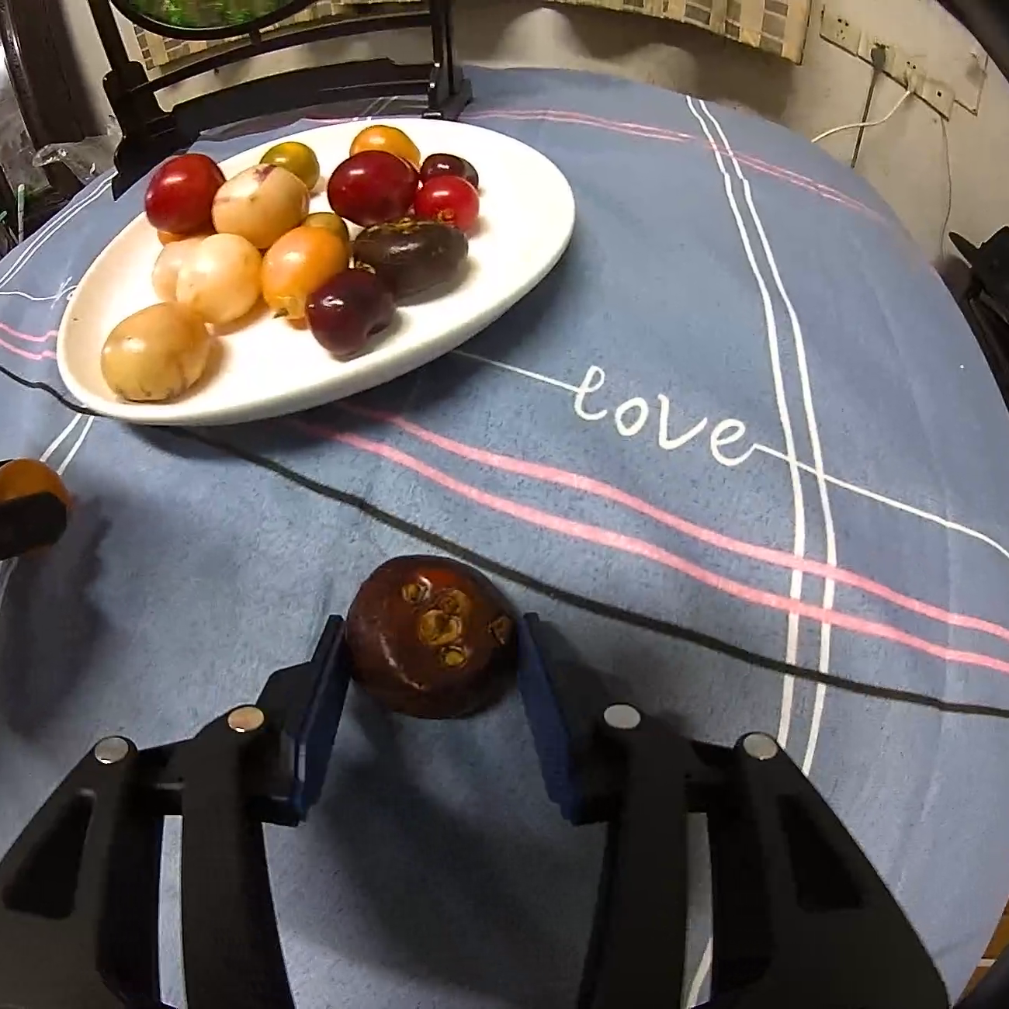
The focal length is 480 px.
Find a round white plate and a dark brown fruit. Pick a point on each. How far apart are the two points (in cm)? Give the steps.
Round white plate: at (268, 369), depth ≈ 17.0 cm
Dark brown fruit: at (431, 632), depth ≈ 10.9 cm
Gap in the image plane ≈ 10.3 cm
Depth gap = 17.0 - 10.9 = 6.1 cm
Straight-line distance = √(gap in the image plane² + depth gap²) = √(10.3² + 6.1²) = 12.0 cm
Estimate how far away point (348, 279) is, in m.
0.152
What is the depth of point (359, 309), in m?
0.151
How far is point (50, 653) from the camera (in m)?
0.132
